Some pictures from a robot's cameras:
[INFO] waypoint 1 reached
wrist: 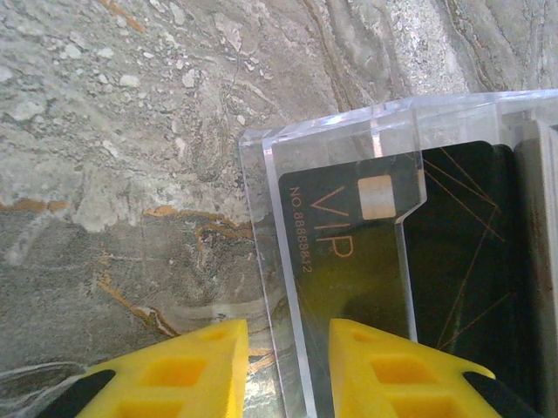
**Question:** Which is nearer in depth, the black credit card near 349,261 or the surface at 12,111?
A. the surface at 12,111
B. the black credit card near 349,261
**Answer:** A.

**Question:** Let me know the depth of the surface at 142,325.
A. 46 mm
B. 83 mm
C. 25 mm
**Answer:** B.

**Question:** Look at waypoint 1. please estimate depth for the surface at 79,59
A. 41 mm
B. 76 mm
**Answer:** B.

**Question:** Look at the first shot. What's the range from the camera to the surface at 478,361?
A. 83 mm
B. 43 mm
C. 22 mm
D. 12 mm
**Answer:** A.

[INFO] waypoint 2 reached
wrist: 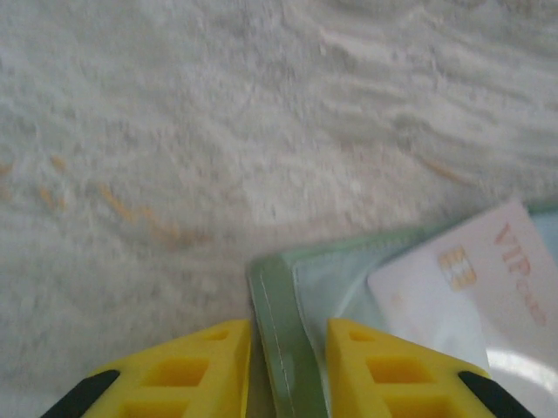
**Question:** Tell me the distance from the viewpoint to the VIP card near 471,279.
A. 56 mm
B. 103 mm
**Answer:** B.

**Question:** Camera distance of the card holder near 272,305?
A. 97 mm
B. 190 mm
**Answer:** A.

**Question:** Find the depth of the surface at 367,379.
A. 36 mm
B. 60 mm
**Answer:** B.

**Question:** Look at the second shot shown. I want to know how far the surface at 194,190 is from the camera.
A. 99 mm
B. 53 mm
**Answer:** A.

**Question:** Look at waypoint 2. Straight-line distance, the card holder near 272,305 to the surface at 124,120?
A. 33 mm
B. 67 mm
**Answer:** B.

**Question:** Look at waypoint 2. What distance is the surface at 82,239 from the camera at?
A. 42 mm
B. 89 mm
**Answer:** B.

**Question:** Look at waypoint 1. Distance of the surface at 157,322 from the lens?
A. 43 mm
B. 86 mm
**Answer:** B.

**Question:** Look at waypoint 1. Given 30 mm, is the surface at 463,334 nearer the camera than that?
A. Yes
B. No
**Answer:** B.

